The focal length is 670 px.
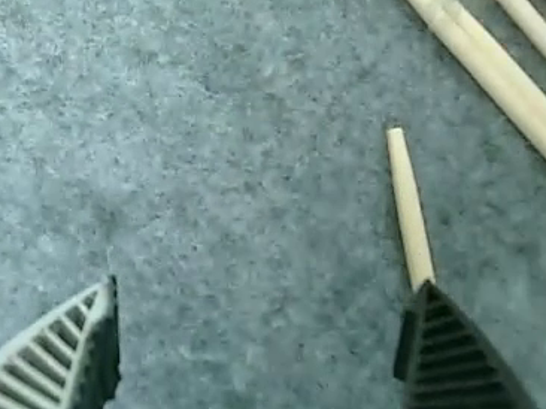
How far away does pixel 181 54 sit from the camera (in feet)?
0.557

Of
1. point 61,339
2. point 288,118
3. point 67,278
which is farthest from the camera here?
point 288,118

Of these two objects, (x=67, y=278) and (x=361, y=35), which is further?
(x=361, y=35)

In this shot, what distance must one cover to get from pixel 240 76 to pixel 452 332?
0.285 feet

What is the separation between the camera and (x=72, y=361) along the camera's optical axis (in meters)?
0.103

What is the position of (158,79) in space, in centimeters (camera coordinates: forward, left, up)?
(16.7, 2.9, 3.1)

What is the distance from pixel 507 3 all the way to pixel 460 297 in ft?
0.263

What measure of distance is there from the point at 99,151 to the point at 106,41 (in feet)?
0.094

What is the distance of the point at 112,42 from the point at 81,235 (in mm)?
49

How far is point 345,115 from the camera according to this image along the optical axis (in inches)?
6.96

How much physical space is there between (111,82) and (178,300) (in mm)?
56

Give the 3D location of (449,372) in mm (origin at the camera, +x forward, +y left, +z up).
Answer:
(105, -26, -25)

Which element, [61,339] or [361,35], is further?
[361,35]

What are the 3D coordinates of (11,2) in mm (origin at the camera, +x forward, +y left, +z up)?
(162, 65, 50)

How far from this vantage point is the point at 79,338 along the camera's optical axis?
108 mm

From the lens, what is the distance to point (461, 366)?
10.6cm

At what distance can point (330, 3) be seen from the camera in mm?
182

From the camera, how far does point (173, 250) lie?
0.160m

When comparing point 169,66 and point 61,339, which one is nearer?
point 61,339

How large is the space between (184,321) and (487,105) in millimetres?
98

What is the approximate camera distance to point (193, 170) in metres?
0.165

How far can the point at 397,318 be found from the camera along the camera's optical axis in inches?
6.68

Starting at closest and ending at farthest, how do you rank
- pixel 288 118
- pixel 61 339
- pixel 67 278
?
pixel 61 339 → pixel 67 278 → pixel 288 118
